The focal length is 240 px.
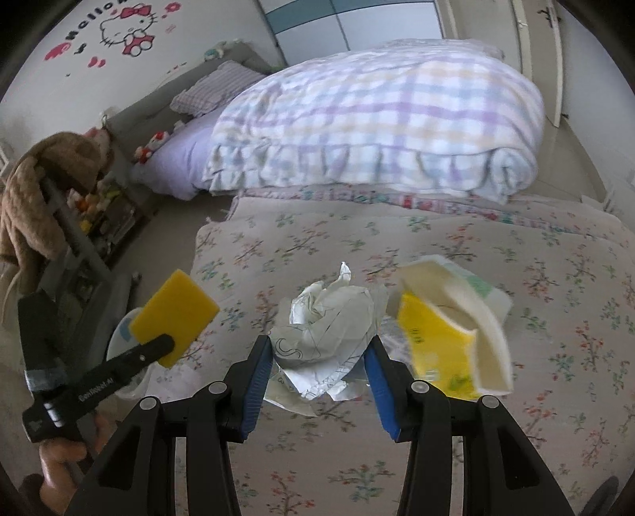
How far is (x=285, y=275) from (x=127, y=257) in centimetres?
152.3

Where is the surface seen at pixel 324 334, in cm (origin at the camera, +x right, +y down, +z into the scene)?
(0.2, 2.5, 10.7)

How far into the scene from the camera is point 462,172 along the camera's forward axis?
237 millimetres

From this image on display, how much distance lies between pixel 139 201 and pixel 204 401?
1.89 m

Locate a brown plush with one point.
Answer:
(26, 205)

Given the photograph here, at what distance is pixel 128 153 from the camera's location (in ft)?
3.49

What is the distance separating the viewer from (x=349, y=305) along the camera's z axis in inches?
4.49

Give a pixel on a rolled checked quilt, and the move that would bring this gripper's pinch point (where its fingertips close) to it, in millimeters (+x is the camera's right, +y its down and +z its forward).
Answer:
(377,119), offset (73, -239, 128)

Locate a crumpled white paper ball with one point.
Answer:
(328, 322)

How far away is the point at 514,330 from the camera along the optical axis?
0.607ft

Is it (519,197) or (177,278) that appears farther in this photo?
(519,197)

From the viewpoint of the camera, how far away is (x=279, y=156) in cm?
36.9

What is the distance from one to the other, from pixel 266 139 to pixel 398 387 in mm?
460

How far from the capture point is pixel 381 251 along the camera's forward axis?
0.29 meters

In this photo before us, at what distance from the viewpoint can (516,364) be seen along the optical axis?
0.550 ft

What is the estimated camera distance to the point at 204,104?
1.17 metres

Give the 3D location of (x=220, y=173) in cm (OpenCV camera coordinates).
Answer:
(-23.3, -24.8, 50.4)

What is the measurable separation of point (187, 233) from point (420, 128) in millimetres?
1153

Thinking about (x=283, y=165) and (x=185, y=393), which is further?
(x=283, y=165)

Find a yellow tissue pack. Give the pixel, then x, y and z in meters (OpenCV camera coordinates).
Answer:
(445,334), at (0.100, 0.044, 0.174)

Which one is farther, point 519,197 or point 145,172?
point 145,172
